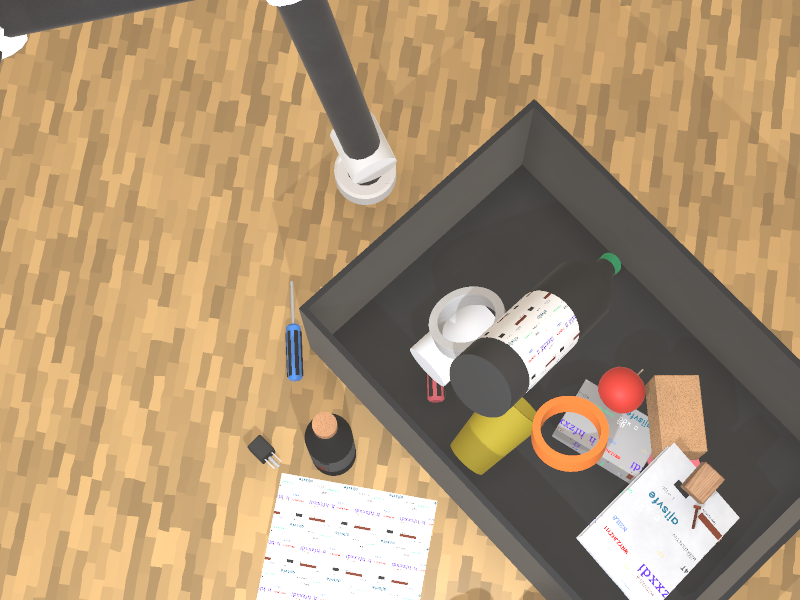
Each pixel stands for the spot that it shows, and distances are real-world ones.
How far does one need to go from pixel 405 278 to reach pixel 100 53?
549mm

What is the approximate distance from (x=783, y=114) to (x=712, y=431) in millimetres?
468

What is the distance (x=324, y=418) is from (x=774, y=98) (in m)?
0.826

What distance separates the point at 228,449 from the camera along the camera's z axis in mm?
2059

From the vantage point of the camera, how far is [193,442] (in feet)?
6.765

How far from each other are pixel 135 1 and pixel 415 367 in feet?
2.420

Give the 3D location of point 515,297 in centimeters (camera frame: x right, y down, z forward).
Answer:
(15.8, -0.3, 210.6)

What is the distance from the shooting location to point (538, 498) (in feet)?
6.684

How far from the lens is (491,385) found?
1812 mm

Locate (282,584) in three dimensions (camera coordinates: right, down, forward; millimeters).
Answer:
(-154, 372, 2015)

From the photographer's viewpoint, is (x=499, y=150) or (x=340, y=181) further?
(x=340, y=181)

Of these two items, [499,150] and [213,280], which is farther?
[213,280]

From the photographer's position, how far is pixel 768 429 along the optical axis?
205.8cm

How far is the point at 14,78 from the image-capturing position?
2.193 meters

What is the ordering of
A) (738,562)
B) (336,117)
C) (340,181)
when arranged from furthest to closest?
1. (340,181)
2. (738,562)
3. (336,117)

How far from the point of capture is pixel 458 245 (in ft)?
6.970

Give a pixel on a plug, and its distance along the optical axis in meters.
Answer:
(263, 451), 2.020 meters

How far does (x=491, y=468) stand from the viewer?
2.048 meters
